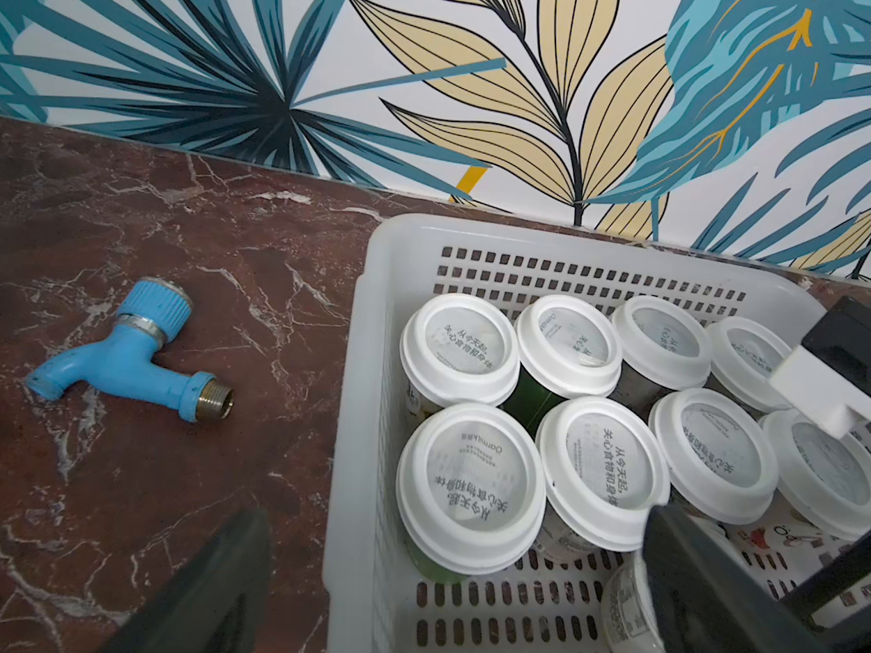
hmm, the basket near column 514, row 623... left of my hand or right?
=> Right, I think.
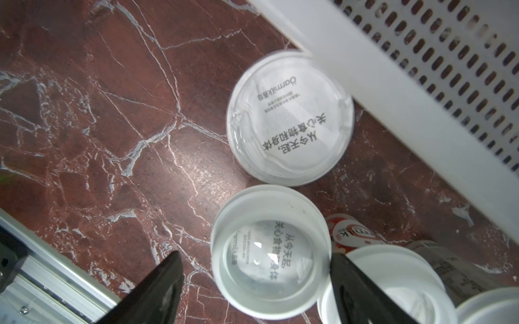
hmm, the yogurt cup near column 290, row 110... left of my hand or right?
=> Right, I think.
